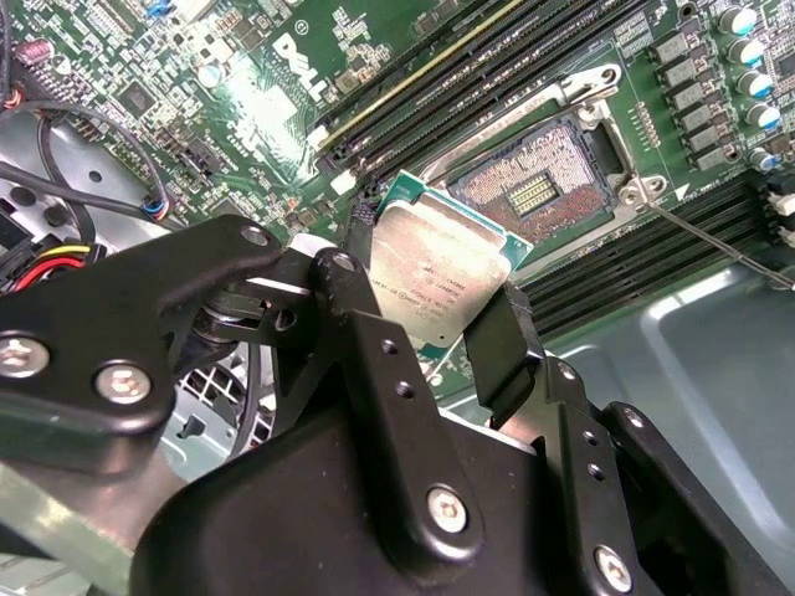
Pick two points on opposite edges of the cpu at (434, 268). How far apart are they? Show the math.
Real size ~ 4.3 cm
Endpoints: (372, 231), (488, 300)
Size in pixels = sqrt((488 - 372)**2 + (300 - 231)**2) = 135 px
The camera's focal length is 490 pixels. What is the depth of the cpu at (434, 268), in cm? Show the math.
Depth = focal length * real size / size in pixels = 490 * 4.3 / 135 = 15.6 cm
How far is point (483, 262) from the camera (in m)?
0.154
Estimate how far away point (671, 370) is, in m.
0.227
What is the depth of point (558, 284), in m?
0.250
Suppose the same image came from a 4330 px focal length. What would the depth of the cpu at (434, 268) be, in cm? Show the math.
Depth = focal length * real size / size in pixels = 4330 * 4.3 / 135 = 137.9 cm
